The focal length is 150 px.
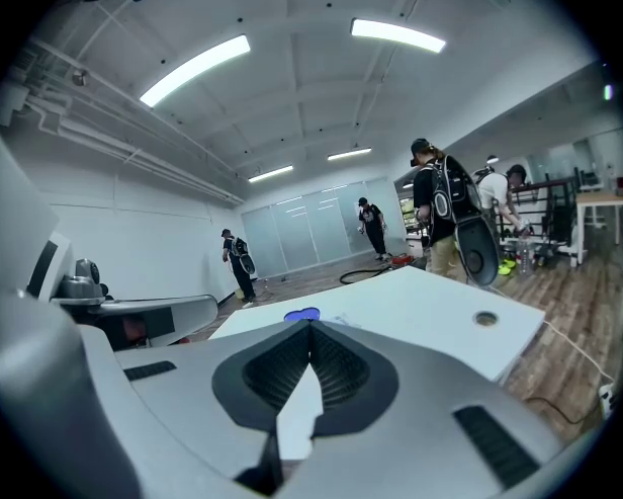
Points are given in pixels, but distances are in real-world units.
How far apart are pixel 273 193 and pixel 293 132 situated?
2008 millimetres

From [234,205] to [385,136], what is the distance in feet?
17.868

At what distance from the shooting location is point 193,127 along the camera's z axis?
201.2cm

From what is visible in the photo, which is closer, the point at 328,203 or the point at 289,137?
the point at 289,137

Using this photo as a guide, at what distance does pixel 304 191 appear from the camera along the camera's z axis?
4679mm

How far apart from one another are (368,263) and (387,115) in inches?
153.35

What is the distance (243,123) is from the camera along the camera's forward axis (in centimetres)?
253.0

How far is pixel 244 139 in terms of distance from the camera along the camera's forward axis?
3001 millimetres

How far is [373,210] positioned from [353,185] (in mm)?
1747

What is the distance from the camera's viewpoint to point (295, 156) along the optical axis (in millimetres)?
4239

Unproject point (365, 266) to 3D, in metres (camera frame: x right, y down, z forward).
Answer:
(1.207, 0.386, 3.301)

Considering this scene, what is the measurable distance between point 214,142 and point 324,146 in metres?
2.984

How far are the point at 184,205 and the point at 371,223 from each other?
4144mm

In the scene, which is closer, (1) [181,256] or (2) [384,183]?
(1) [181,256]

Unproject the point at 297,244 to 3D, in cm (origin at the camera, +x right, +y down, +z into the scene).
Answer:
(-43.5, -16.1, 484.2)

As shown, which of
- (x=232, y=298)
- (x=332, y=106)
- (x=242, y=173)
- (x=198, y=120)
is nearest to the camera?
(x=198, y=120)

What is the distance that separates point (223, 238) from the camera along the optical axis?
379.1cm

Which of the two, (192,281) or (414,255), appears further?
(414,255)

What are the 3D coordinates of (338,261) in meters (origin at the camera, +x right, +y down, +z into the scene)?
(0.821, 0.373, 4.631)

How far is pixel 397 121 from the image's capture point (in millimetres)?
3030

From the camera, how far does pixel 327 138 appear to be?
345.5 cm

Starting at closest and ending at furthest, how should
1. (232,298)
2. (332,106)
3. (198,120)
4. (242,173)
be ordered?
(198,120)
(332,106)
(232,298)
(242,173)

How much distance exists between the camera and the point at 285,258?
4.893 m
